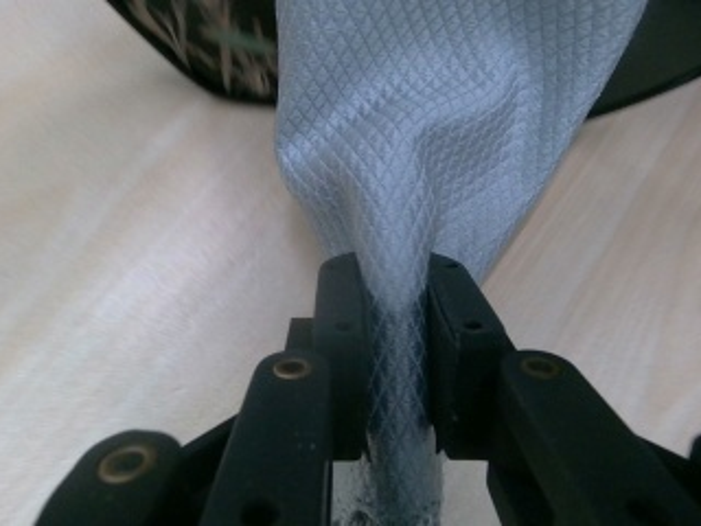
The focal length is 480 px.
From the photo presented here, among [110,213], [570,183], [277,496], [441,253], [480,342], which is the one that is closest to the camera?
[277,496]

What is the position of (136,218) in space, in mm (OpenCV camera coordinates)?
(-59, -12, 130)

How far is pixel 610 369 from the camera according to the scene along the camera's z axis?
142mm

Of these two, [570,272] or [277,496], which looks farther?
[570,272]

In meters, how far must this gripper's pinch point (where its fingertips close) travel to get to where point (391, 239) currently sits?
0.03

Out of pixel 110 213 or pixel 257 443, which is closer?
pixel 257 443

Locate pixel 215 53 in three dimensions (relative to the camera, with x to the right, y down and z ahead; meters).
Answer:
(-0.033, -0.052, 0.117)

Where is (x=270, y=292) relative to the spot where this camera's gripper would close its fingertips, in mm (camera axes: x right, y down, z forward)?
(-30, 1, 17)

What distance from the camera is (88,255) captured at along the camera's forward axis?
12.5cm

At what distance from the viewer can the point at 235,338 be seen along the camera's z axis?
0.416 feet

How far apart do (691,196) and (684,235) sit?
0.01 metres

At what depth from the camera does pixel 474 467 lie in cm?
12.6

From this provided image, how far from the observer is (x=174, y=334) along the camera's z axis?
124 mm

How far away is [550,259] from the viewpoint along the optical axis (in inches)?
5.80

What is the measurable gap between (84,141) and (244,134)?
4.4 cm

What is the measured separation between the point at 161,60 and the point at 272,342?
0.09 meters

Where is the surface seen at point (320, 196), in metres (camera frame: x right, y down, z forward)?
(-0.006, -0.013, 0.091)

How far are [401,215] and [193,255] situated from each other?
0.07m

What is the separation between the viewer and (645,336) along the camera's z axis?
147 millimetres

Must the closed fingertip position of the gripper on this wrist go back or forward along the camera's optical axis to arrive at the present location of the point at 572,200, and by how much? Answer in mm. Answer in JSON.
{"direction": "forward", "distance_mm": 40}

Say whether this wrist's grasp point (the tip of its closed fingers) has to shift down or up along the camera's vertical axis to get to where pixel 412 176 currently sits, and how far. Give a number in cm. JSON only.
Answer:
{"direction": "up", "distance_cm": 2.3}

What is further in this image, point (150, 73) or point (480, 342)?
point (150, 73)

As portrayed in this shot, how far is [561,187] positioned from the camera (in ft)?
0.51

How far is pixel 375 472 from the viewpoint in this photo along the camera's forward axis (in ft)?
0.27

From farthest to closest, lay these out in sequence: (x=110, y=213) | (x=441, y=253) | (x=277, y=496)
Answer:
(x=110, y=213) > (x=441, y=253) > (x=277, y=496)

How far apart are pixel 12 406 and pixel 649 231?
19.1 centimetres

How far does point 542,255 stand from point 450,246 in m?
0.06
